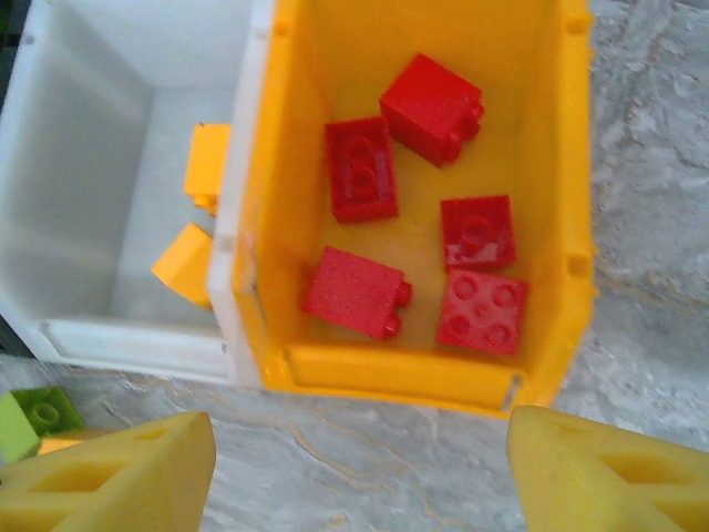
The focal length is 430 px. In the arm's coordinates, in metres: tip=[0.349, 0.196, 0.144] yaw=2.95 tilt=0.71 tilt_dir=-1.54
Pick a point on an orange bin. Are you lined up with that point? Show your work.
Orange bin: at (569, 222)
Going straight down, the gripper lands at: (400, 402)
Error right in the picture ~ 0.062 m
Error up in the picture ~ 0.059 m
Picture right, in the arm's axes = (cos(yaw), sin(yaw)) = (cos(2.95), sin(2.95)) = (-0.982, 0.190)
Picture up, in the arm's axes = (-sin(yaw), cos(yaw)) = (-0.190, -0.982)
Move = error right * picture right + error up * picture up = 0.062 * (-0.982, 0.190) + 0.059 * (-0.190, -0.982) = (-0.072, -0.046) m
Target = tip + move = (0.349, 0.196) + (-0.072, -0.046) = (0.277, 0.150) m
Length of the move = sqrt((-0.072)**2 + (-0.046)**2) = 0.085 m
Lined up (within 0.02 m)? 0.085 >= 0.02, so no
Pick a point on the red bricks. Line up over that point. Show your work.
Red bricks: at (361, 166)
Going straight down, the gripper lands at: (400, 402)
Error right in the picture ~ -0.015 m
Error up in the picture ~ 0.111 m
Picture right, in the arm's axes = (cos(yaw), sin(yaw)) = (cos(2.95), sin(2.95)) = (-0.982, 0.190)
Picture up, in the arm's axes = (-sin(yaw), cos(yaw)) = (-0.190, -0.982)
Move = error right * picture right + error up * picture up = -0.015 * (-0.982, 0.190) + 0.111 * (-0.190, -0.982) = (-0.006, -0.112) m
Target = tip + move = (0.349, 0.196) + (-0.006, -0.112) = (0.343, 0.084) m
Length of the move = sqrt((-0.006)**2 + (-0.112)**2) = 0.112 m
Lined up before moving (within 0.02 m)? 0.112 >= 0.02, so no
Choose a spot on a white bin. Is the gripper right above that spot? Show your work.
White bin: at (123, 133)
Going straight down, the gripper lands at: (400, 402)
Error right in the picture ~ -0.154 m
Error up in the picture ~ 0.147 m
Picture right, in the arm's axes = (cos(yaw), sin(yaw)) = (cos(2.95), sin(2.95)) = (-0.982, 0.190)
Picture up, in the arm's axes = (-sin(yaw), cos(yaw)) = (-0.190, -0.982)
Move = error right * picture right + error up * picture up = -0.154 * (-0.982, 0.190) + 0.147 * (-0.190, -0.982) = (0.123, -0.174) m
Target = tip + move = (0.349, 0.196) + (0.123, -0.174) = (0.472, 0.022) m
Length of the move = sqrt(0.123**2 + (-0.174)**2) = 0.213 m
Lined up (within 0.02 m)? 0.213 >= 0.02, so no
